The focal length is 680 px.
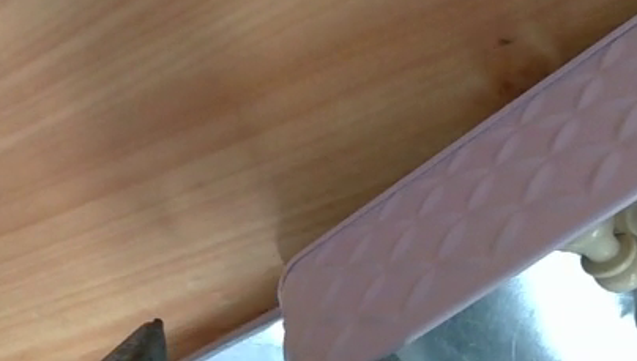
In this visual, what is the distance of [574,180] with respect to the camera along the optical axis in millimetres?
119

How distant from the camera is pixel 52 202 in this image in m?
0.17

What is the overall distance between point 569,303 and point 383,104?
7.3cm

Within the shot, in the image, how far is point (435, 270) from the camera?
0.12 m

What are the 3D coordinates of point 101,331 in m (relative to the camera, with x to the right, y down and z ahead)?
(-0.061, 0.043, 0.185)

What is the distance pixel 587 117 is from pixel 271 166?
0.07 m

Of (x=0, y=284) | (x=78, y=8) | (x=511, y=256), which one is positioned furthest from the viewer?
(x=0, y=284)

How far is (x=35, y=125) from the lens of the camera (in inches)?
6.14

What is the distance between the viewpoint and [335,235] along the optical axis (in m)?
0.15

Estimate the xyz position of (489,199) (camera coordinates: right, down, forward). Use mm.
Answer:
(31, 4, 128)

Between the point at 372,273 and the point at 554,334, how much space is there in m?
0.07

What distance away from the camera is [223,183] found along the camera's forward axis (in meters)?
0.17

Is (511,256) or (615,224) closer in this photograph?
(511,256)

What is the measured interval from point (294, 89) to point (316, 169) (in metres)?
0.02

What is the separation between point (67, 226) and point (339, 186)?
7.0cm

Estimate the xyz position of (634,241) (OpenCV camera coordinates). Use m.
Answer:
(0.069, 0.014, 0.155)

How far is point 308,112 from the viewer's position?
0.516 ft

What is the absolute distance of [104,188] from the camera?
16.4cm

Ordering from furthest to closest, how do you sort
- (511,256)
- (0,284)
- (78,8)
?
(0,284) > (78,8) > (511,256)

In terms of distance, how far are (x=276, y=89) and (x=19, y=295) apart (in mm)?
92

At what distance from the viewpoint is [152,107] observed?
15.5 cm

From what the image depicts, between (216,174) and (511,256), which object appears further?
(216,174)
